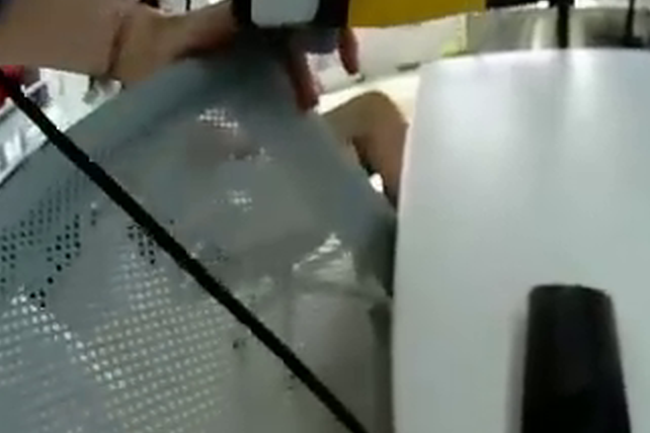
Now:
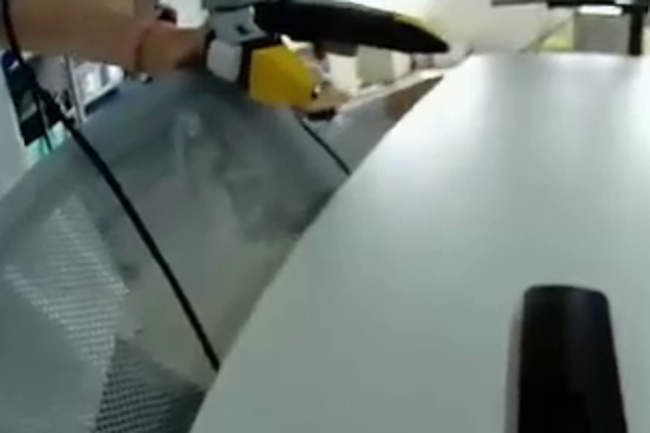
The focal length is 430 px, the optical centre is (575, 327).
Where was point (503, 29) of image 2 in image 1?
[389, 42]
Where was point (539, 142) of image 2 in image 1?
[585, 141]
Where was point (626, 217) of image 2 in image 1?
out of view
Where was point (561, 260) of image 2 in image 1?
out of view
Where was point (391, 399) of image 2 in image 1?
out of view
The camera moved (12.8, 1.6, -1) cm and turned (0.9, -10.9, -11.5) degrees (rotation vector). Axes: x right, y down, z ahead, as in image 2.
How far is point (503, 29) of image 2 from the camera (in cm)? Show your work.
In image 1: (389, 42)
Lens distortion: too large to triangulate
Estimated depth ~ 328.9 cm
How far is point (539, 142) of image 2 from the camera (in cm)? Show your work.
In image 1: (585, 141)
Lens distortion: too large to triangulate
Estimated depth ~ 32.8 cm
